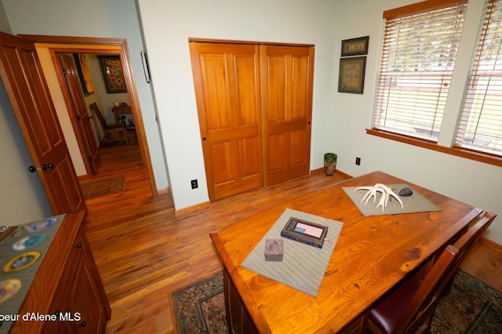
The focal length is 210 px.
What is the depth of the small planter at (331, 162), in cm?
346.7
